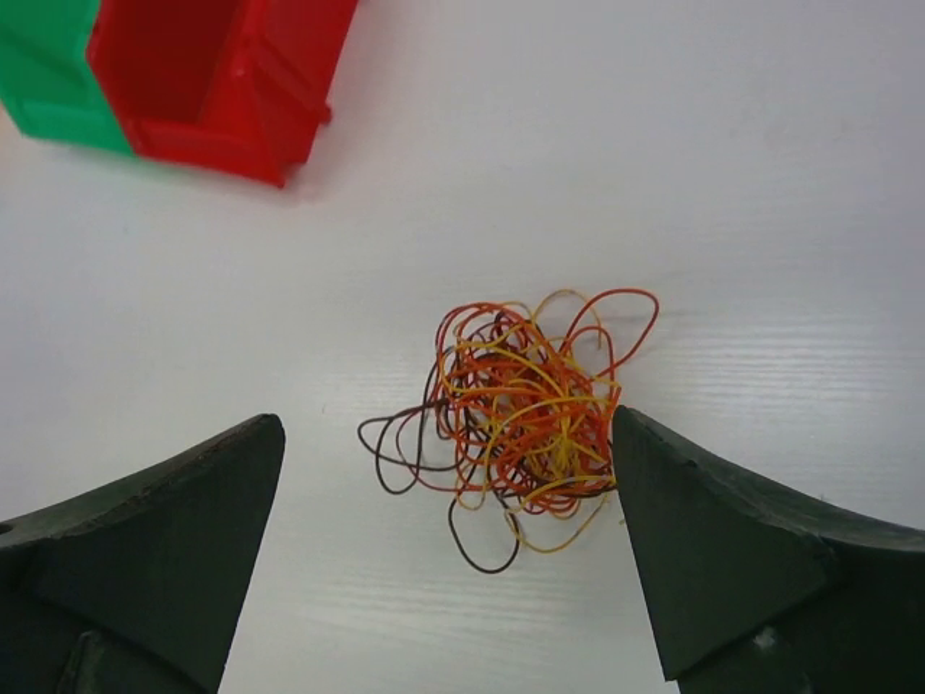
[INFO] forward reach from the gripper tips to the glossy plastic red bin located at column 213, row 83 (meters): 0.303
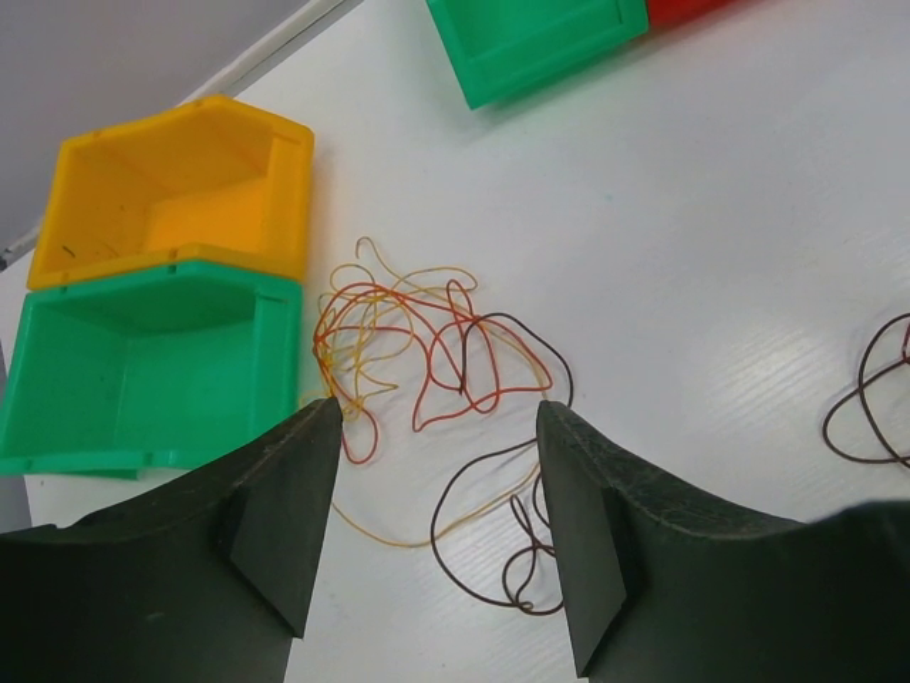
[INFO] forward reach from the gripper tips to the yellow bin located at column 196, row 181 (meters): 0.296
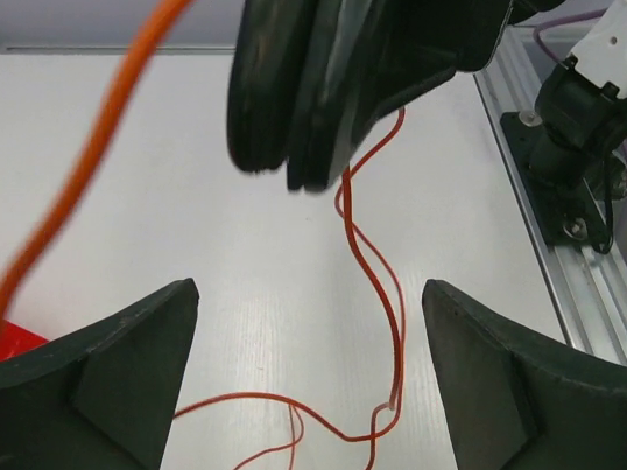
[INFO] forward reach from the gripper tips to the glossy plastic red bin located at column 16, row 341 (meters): 0.081
